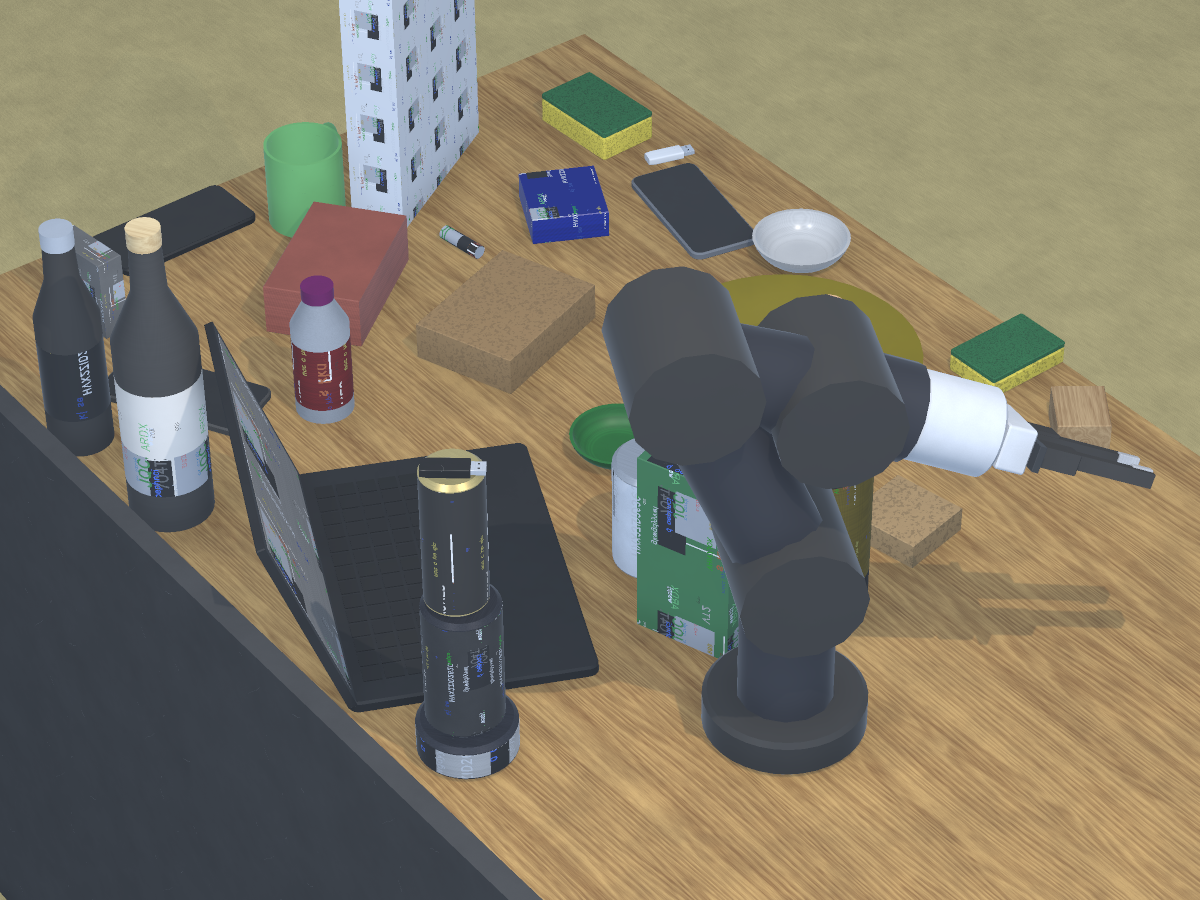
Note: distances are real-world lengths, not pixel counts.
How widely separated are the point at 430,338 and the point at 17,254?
1357mm

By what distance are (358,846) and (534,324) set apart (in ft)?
2.18

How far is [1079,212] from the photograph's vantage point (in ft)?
14.99

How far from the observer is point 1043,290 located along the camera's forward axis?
443.5 centimetres

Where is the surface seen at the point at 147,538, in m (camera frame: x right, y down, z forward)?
(-0.376, 0.074, 2.941)

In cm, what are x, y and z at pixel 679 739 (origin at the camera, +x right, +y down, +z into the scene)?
(6.5, 23.8, 291.0)

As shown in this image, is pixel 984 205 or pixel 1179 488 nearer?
pixel 1179 488

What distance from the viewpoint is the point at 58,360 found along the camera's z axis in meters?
3.14

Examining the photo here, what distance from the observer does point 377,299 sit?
3.36 meters

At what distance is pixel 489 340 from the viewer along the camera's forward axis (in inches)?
128.96

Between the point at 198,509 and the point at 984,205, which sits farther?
the point at 984,205

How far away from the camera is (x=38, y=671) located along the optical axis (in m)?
3.26

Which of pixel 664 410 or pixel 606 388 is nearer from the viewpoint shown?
pixel 664 410

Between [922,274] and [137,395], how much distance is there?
2.680ft

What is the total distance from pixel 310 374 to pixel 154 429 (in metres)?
0.21

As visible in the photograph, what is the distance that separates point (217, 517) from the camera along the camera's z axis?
3.14 metres

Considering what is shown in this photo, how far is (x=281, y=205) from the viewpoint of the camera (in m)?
3.46
